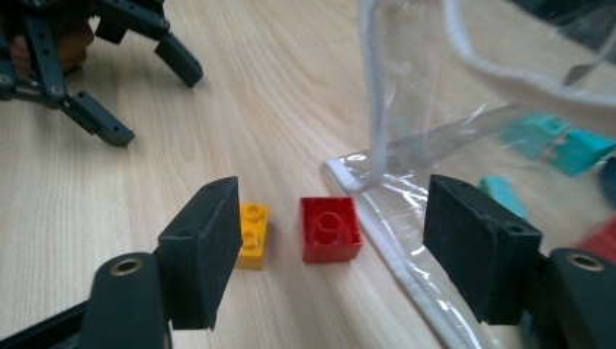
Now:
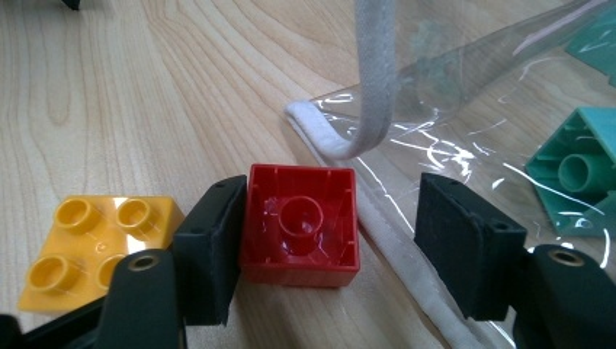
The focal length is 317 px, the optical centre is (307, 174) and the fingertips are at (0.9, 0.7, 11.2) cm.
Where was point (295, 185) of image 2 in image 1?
[324, 207]
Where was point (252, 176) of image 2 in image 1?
[301, 203]
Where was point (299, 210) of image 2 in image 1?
[328, 219]
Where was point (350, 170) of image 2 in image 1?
[352, 197]
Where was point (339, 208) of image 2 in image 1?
[348, 217]
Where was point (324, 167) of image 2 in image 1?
[340, 196]
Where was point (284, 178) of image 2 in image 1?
[318, 203]
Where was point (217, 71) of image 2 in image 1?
[280, 134]
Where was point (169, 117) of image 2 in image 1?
[252, 161]
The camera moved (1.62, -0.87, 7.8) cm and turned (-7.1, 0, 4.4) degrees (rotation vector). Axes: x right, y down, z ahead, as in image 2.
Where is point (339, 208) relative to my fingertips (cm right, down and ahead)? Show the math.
Match in image 1: (348, 217)
Lens distortion: small
Without the rotation = (348, 217) rotated by (7.1, 0, -4.4) degrees = (349, 174)
Parallax in y = 174 − 208 = -34 px
Pixels from centre = 174 − 174 = 0 px
Depth = (focal length × move down − pixels from centre × move ahead) / parallax = (317 × (-0.87) − 0 × 7.8) / (-34) = (-275.79 − 0) / (-34) = -275.79 / (-34) = 8.1 cm
Right of the camera = (x − centre x) × depth / focal length = (339 − 307) × 8.1 / 317 = 0.8 cm
Down from the camera = (y − centre y) × depth / focal length = (208 − 174) × 8.1 / 317 = 0.9 cm
From the fingertips = (right, down, depth) − fingertips = (0.8, 0.9, 8.1) − (0.9, 0.7, 11.2) = (-0.1, 0.2, -3.1) cm
Between the fingers? maybe
